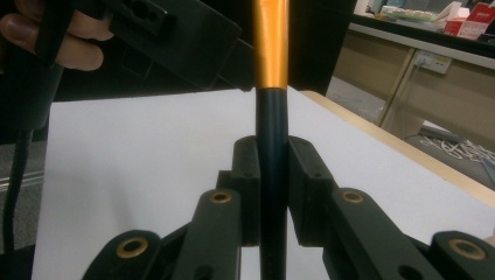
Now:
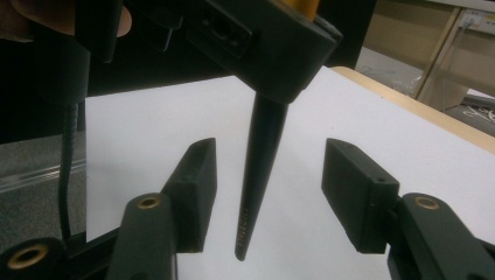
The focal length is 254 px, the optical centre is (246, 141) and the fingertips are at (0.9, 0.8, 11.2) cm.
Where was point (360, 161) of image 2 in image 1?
[306, 157]
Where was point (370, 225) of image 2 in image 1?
[309, 219]
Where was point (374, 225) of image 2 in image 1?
[313, 219]
